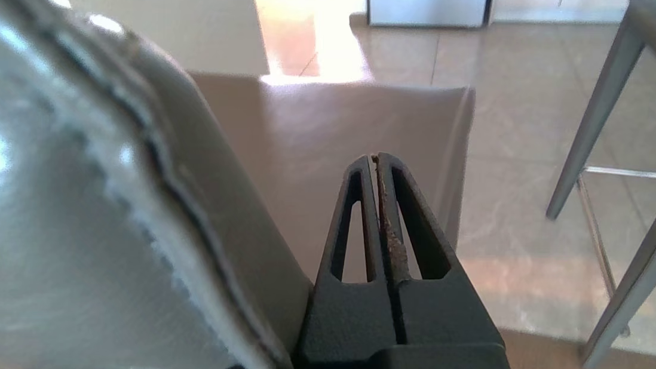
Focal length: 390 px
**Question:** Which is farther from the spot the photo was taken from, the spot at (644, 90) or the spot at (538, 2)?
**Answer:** The farther one is the spot at (538, 2).

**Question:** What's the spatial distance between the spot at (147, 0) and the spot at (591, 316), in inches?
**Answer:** Around 43.9 inches.

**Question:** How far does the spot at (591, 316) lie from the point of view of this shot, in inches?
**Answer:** About 32.6 inches from the camera.

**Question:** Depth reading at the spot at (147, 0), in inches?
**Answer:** 27.3 inches.

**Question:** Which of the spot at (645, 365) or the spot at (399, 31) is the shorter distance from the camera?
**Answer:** The spot at (645, 365) is closer.

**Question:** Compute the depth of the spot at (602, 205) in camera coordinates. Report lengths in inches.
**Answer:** Somewhere near 41.8 inches.

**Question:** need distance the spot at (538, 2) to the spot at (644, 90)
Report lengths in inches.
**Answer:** It comes to 32.4 inches.

